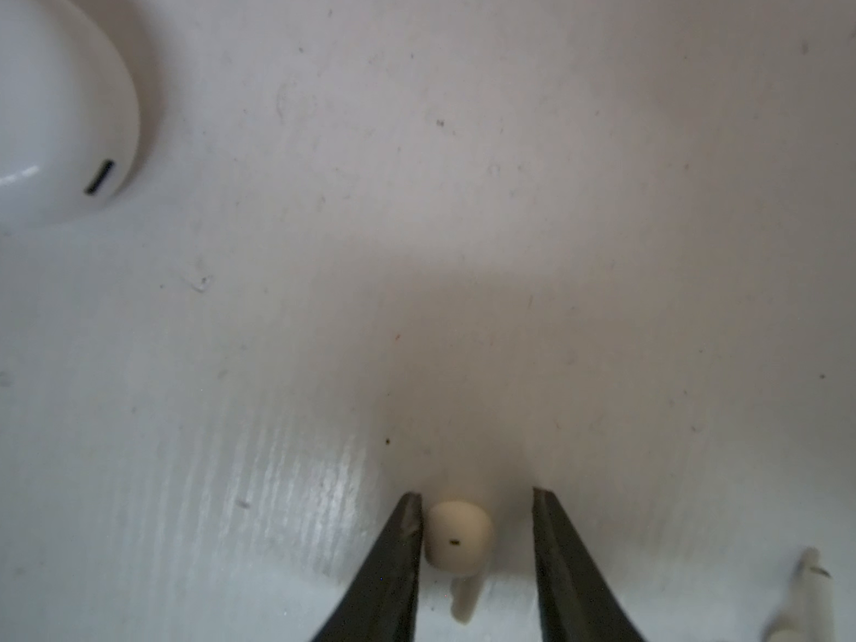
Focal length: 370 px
Q1. Could you work out the full three-part move from my fingertips to the cream earbud at 459,540? In m, please. Answer in JSON. Positive means right and down and forward.
A1. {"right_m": -0.004, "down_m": 0.003, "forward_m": -0.004}

Q2. The white earbud at 804,588 — how much sideways and how much up or down to line up? In m, please. Answer in JSON. Count right and down as positive.
A2. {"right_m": 0.094, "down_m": 0.026}

